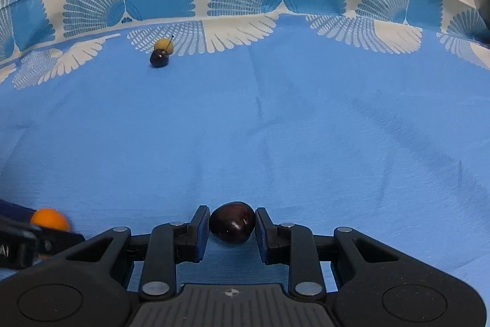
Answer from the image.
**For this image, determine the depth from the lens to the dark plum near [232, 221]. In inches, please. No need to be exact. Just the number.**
5

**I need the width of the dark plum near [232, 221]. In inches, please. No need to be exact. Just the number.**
1

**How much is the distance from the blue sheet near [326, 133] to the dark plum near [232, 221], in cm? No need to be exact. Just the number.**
14

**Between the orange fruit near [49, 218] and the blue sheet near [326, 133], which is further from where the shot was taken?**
blue sheet

